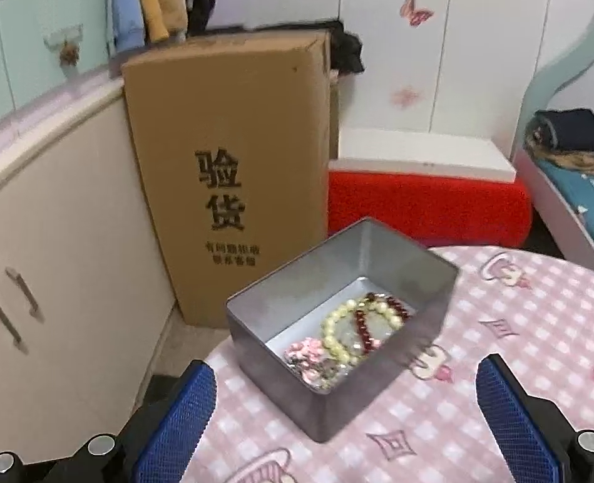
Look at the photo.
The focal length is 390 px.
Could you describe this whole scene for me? An open grey box holding beaded jewellery sits on a pink and white checked surface with cartoon prints. Behind it stand a tall cardboard carton with Chinese writing and a long red object under a white board. Pale cabinets line the left side, and the gripper's two fingers show at the bottom edges.
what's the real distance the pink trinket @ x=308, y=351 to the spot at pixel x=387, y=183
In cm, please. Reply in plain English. Looks like 104 cm.
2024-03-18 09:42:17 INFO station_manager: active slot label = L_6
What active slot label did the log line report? The label was L_6.
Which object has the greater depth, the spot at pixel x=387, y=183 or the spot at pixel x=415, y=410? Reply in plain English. The spot at pixel x=387, y=183, by depth.
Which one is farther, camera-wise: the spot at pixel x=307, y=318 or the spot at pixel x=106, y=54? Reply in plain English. The spot at pixel x=106, y=54 is further away.
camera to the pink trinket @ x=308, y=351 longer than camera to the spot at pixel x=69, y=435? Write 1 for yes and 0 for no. 0
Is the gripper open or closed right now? The gripper is open, with its two fingers well apart.
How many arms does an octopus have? An octopus has eight arms.
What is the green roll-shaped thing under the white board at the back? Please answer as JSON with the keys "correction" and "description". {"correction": "It is red, not green.", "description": "A long, soft-looking red object lying beneath the white board."}
